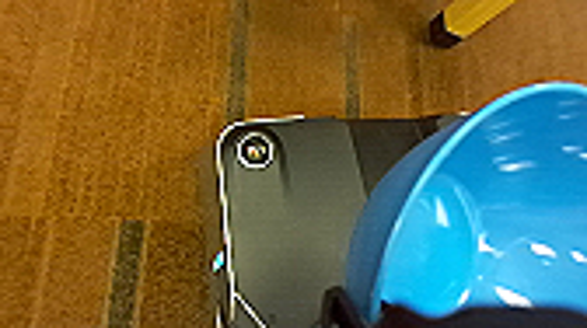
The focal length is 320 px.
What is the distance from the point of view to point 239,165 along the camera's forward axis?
1.549 ft

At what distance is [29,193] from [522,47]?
158.9 centimetres

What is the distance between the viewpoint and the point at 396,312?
0.105 meters

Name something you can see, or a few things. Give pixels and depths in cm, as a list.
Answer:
- bright blue bowl (490,211): 19.3 cm

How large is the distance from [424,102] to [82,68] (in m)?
0.938

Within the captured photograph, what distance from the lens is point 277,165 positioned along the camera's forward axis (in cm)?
48.5

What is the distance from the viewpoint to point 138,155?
0.711m

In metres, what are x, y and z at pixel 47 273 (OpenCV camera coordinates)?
(-0.484, 0.217, 0.623)

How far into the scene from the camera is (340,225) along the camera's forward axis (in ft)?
1.587

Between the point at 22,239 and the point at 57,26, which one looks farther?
the point at 57,26

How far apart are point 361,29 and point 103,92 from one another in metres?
0.742

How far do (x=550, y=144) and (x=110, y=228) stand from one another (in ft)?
2.421

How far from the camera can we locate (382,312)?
0.175 m

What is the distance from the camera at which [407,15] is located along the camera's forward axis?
3.452ft

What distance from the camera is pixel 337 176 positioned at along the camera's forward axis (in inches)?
19.96

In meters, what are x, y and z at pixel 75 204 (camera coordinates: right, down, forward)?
(-0.454, 0.083, 0.658)

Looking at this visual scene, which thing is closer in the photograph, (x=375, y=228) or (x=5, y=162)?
(x=375, y=228)

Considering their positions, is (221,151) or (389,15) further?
(389,15)
